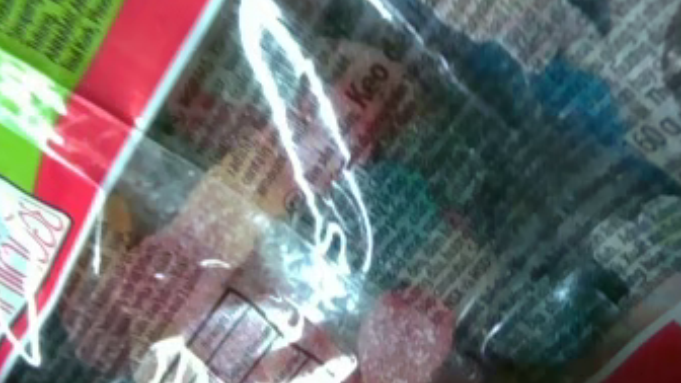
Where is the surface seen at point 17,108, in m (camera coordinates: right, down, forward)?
(-0.053, -0.014, 0.115)

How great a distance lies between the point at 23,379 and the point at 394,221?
0.077m

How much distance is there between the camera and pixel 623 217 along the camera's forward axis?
85 mm

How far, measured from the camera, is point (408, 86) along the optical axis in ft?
0.301

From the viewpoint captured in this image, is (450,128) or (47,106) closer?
(450,128)

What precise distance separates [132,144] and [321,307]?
4.0cm

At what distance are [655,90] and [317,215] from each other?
51 mm

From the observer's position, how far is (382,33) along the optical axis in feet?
0.301

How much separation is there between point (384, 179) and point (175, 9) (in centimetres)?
4.1

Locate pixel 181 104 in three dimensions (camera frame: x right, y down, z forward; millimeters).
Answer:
(-24, -13, 106)

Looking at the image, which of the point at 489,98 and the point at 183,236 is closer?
the point at 489,98

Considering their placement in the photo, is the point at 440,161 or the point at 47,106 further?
the point at 47,106

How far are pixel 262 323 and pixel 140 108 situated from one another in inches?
1.54

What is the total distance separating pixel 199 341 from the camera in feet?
0.366

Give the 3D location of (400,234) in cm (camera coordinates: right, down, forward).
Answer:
(0.9, 0.6, 9.7)

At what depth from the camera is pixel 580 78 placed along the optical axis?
0.269 ft

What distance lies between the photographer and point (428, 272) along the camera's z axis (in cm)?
9.7

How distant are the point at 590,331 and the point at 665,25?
0.139 ft

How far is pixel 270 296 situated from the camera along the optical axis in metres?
0.106

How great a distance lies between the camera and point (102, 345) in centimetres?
11.8

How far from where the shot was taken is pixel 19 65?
4.47 inches
